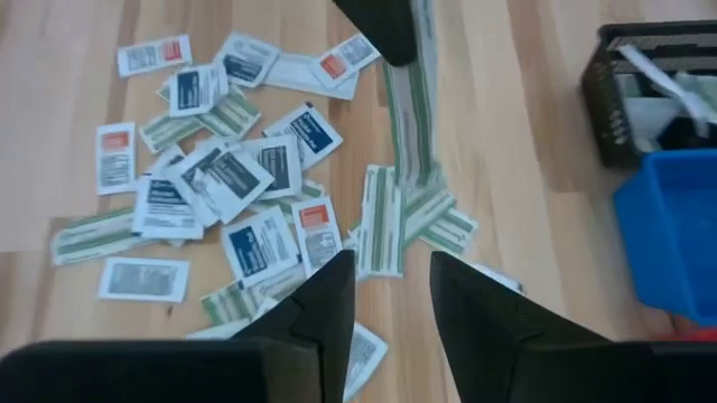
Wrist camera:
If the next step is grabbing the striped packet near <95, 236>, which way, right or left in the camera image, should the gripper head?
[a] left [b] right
[a]
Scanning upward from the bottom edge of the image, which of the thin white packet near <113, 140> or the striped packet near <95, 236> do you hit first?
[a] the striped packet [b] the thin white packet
[a]
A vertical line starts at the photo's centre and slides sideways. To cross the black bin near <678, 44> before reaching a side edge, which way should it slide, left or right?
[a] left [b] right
[b]
